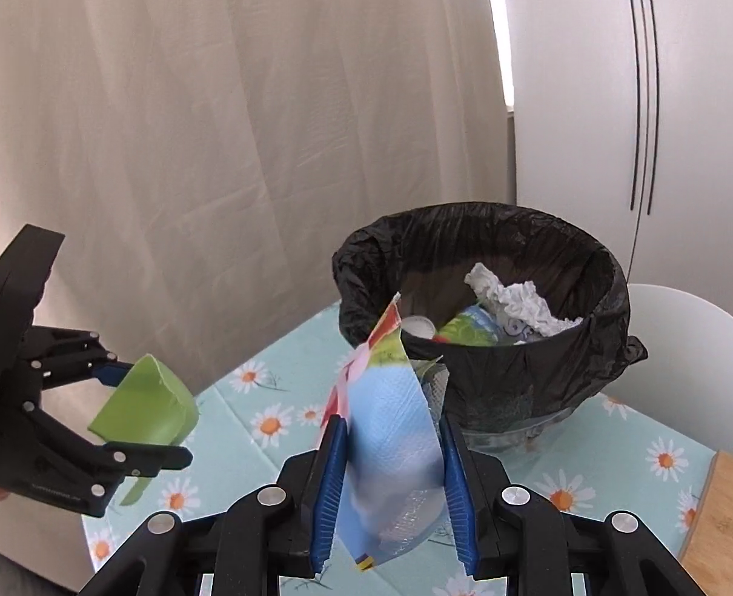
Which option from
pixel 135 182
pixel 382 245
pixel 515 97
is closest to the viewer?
pixel 382 245

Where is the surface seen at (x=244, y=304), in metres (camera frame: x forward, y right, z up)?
(0.738, -0.250, -0.011)

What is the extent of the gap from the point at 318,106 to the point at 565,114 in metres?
0.861

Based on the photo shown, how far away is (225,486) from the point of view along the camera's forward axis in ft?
1.181

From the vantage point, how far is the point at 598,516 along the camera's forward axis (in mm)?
248

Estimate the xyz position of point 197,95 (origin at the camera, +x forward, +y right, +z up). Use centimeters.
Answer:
(53.1, -29.4, 35.6)

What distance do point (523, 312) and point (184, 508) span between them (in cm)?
42.9

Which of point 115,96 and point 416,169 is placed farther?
point 416,169

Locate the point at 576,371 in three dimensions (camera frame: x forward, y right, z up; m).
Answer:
(0.224, 0.144, -0.048)

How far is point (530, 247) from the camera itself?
385 mm

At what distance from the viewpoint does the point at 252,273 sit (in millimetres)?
731

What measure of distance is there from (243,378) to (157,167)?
381mm

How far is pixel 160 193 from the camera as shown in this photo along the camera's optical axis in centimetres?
55.0

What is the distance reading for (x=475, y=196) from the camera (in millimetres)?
1158

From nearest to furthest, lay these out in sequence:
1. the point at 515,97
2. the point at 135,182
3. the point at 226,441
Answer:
the point at 226,441
the point at 135,182
the point at 515,97

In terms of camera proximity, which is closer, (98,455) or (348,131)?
(98,455)

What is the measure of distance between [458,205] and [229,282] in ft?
1.578

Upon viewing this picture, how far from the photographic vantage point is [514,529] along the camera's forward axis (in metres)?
0.063

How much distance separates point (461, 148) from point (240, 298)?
0.749 meters

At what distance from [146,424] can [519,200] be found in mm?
1432

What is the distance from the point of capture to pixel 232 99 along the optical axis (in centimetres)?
57.7

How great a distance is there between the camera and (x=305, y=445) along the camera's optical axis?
15.47 inches
